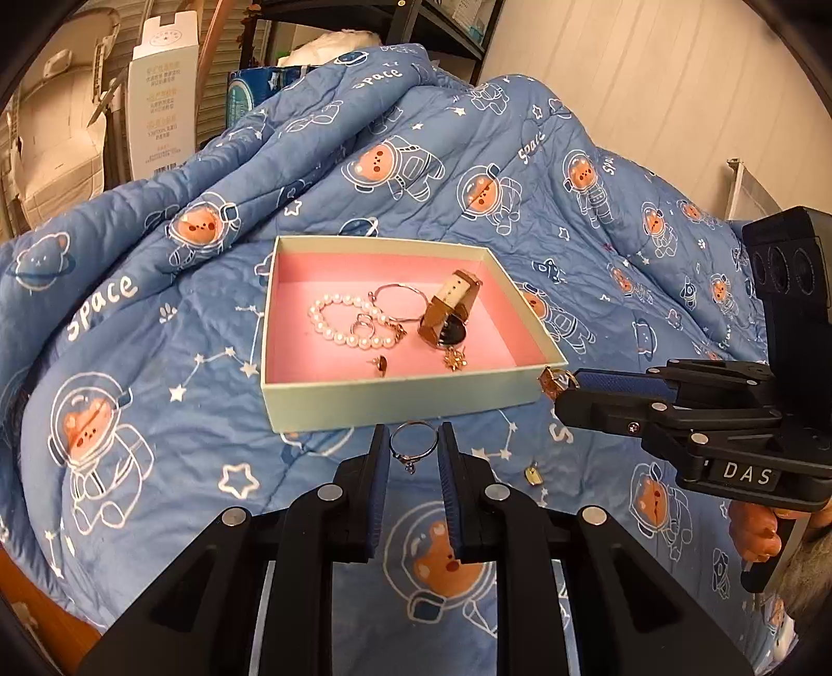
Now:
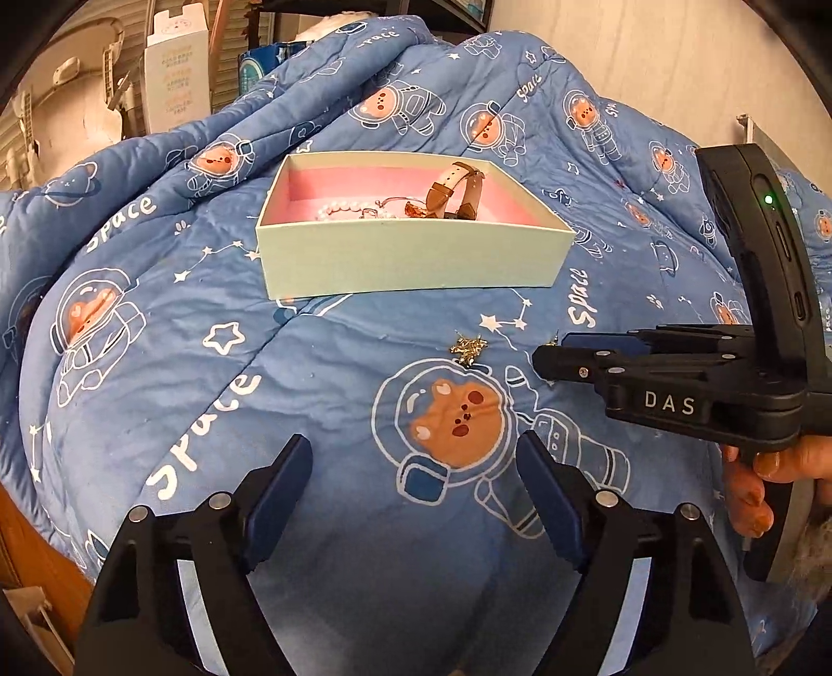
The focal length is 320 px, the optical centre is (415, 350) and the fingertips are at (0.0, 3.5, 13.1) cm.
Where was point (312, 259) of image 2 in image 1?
[316, 408]
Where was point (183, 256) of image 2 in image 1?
[174, 363]
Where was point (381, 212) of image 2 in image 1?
[374, 314]
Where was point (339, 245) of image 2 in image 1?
[342, 397]
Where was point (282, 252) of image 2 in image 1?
[288, 404]
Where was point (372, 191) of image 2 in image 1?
[365, 277]
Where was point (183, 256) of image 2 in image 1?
[174, 364]
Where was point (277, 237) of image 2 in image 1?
[283, 395]
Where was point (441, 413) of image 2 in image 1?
[437, 552]
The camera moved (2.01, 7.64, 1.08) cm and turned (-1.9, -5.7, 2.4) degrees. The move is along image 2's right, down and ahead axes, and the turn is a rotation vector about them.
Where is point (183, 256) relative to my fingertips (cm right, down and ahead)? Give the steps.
In image 1: (174, 363)
Lens distortion: too large to triangulate
Depth ≈ 18.0 cm
Right of the camera ≈ -16.9 cm
Down from the camera ≈ -6.9 cm
From the fingertips = (right, down, depth) − fingertips = (-16.9, -6.9, 18.0) − (0.0, 3.5, 13.1) = (-16.9, -10.4, 4.9) cm
Between the fingers? no
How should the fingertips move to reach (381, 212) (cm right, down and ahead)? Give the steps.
In image 1: (374, 314)
Lens distortion: too large to triangulate
Depth ≈ 25.1 cm
Right of the camera ≈ -2.9 cm
Down from the camera ≈ -11.6 cm
From the fingertips = (right, down, depth) − fingertips = (-2.9, -11.6, 25.1) − (0.0, 3.5, 13.1) = (-2.9, -15.1, 12.0) cm
Between the fingers? no
